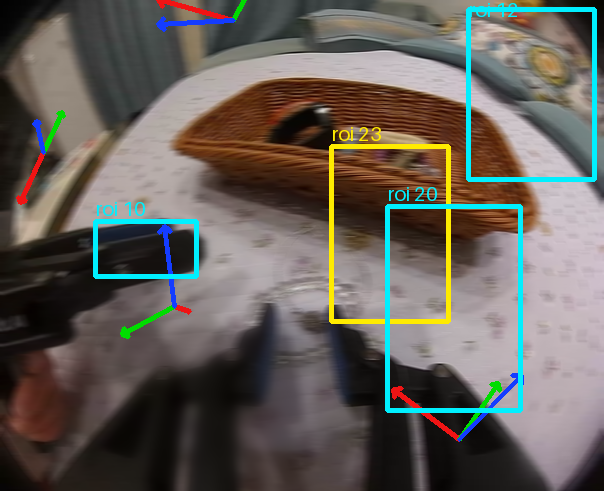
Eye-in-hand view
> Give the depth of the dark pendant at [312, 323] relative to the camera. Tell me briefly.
I'd estimate 13.1 cm.
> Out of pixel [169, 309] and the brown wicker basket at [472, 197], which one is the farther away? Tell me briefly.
Farther: pixel [169, 309]
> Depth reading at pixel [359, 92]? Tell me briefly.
Approximately 21.9 cm.
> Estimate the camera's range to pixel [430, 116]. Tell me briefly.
I'd say 19.9 cm.
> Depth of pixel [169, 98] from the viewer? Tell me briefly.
Around 46.9 cm.
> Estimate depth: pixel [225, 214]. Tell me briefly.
18.2 cm.
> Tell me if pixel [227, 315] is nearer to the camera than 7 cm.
no
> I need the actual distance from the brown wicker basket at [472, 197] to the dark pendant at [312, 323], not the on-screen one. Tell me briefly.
Close to 11.5 cm.
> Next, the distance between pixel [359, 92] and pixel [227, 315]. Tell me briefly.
Somewhere around 26.6 cm.
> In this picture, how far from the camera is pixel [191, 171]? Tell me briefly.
22.5 cm.
